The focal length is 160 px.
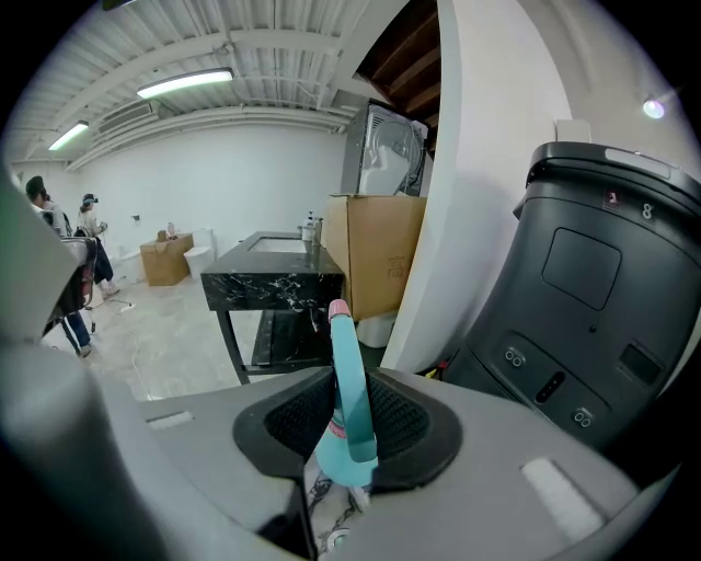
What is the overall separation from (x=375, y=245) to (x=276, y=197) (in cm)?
267.5

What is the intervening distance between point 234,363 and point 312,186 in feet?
9.26

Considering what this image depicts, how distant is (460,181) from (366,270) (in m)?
0.40

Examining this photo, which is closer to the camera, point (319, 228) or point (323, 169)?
point (319, 228)

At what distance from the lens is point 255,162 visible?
209.3 centimetres

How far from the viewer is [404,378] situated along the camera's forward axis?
0.265 ft

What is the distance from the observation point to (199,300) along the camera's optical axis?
159.1 centimetres

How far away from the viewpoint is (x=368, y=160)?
1050 millimetres

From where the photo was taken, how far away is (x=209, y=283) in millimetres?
456

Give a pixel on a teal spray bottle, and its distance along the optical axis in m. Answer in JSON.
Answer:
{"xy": [347, 399], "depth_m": 0.083}

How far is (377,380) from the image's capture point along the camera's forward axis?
0.272 ft

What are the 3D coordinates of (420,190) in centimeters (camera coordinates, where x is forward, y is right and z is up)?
(126.8, 60.2, 81.9)

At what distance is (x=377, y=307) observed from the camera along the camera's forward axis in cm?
64.8

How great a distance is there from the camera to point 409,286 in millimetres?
568

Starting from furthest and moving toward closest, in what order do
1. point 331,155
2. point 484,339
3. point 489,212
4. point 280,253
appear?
point 331,155 → point 280,253 → point 489,212 → point 484,339

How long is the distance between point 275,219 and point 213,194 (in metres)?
1.17

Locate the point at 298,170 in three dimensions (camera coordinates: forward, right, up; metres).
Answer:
(2.379, -0.885, 1.902)

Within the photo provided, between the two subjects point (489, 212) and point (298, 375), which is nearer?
point (298, 375)
